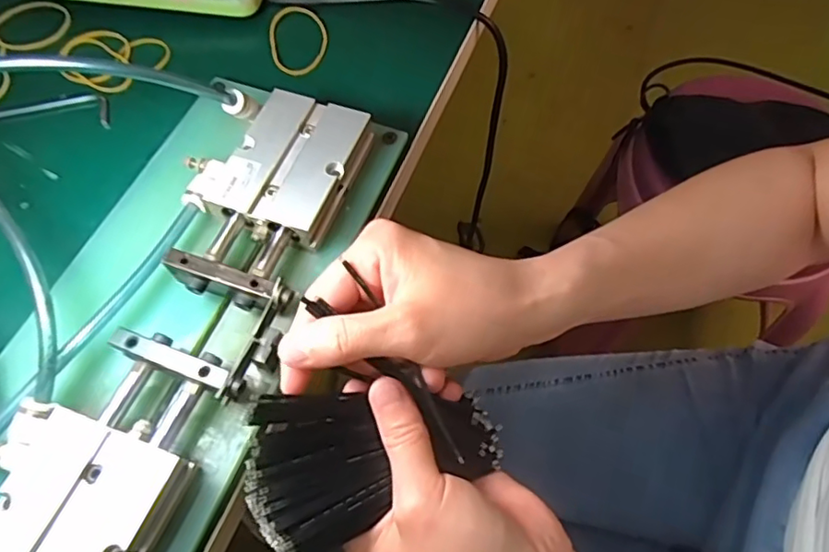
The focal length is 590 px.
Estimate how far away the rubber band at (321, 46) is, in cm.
36.4
